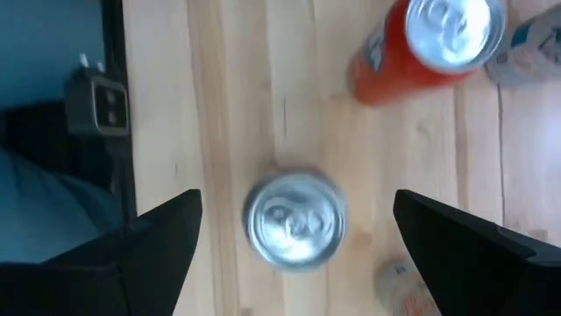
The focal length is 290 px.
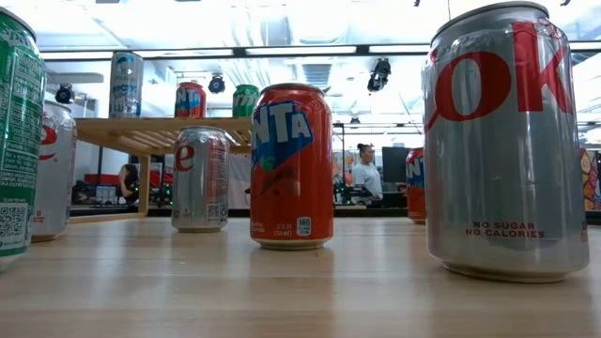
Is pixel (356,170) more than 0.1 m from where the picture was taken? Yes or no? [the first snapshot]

Yes.

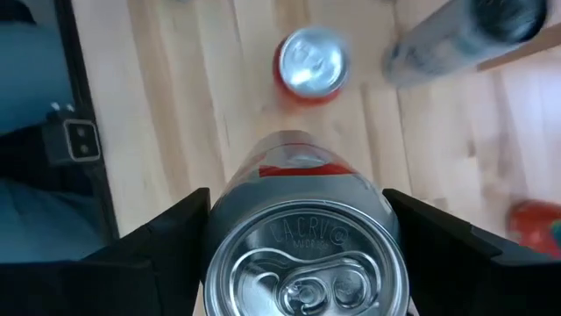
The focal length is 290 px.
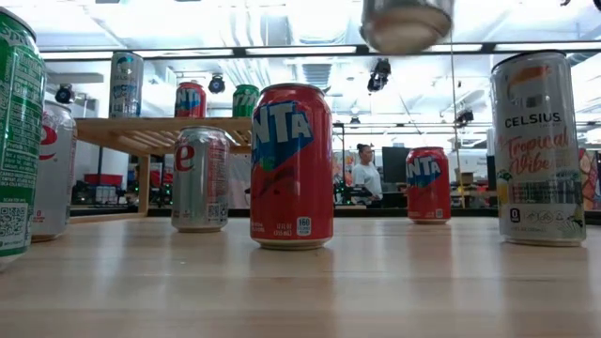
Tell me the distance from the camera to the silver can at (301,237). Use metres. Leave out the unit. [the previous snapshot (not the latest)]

0.074

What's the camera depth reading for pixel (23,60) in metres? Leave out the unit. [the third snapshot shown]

0.335

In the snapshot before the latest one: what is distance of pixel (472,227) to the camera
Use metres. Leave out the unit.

0.074

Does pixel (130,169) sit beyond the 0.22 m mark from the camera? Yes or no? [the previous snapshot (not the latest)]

Yes.

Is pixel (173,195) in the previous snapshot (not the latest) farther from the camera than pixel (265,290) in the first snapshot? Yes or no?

Yes.

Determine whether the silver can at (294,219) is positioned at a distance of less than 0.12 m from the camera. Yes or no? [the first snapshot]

No.

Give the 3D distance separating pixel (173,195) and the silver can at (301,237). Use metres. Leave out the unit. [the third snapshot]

0.306

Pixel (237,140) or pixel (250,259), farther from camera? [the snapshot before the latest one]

pixel (237,140)

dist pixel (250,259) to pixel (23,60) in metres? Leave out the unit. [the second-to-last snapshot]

0.418

